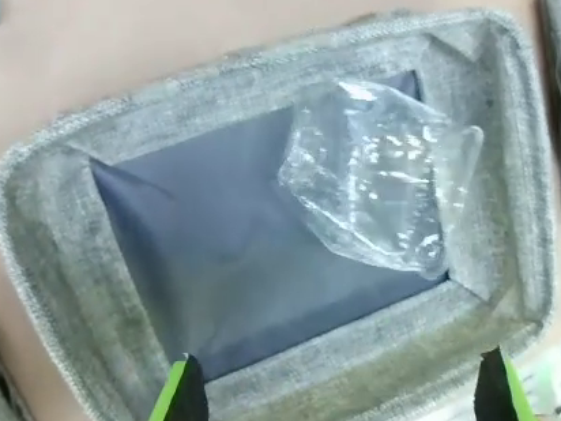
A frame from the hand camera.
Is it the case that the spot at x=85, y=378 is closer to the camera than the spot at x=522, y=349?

Yes

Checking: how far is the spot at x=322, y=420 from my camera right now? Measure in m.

Roughly 0.295 meters

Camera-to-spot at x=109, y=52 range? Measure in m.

Roughly 0.262 meters

